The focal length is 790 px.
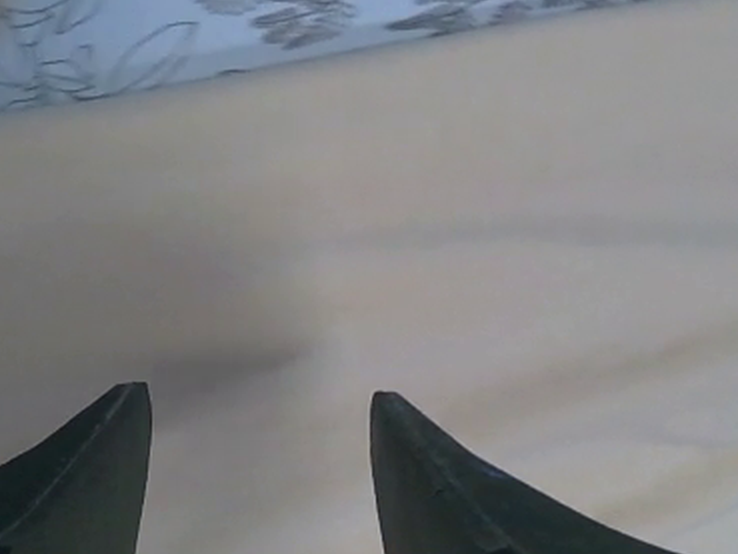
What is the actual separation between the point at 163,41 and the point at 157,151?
2.1 cm

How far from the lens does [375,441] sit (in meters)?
0.142

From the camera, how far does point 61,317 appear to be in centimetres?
15.5

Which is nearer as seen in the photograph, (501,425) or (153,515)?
(153,515)

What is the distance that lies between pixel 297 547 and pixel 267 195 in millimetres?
89

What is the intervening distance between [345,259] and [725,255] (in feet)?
0.329

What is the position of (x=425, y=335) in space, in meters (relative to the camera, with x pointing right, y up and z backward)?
(0.013, -0.014, -0.187)

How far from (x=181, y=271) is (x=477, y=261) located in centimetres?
6.8

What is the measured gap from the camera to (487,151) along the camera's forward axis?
0.178 meters

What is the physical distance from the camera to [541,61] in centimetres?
17.5

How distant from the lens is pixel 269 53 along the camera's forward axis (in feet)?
0.509

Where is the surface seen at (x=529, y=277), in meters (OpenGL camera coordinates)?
(0.037, 0.000, -0.192)

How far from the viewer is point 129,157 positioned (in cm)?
15.1

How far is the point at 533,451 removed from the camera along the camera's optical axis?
0.683ft

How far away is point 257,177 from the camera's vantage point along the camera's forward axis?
0.161 meters

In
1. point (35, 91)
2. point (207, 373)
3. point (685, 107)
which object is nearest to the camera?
point (35, 91)

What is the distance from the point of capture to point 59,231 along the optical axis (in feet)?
0.493

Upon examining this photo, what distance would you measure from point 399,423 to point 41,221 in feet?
0.266

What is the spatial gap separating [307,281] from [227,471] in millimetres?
49

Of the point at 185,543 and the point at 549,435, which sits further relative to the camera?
the point at 549,435

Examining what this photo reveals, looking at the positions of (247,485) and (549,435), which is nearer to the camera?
(247,485)

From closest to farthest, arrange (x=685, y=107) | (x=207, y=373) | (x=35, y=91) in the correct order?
(x=35, y=91) → (x=207, y=373) → (x=685, y=107)

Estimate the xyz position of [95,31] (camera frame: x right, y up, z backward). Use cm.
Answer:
(-5.1, 4.6, -14.2)
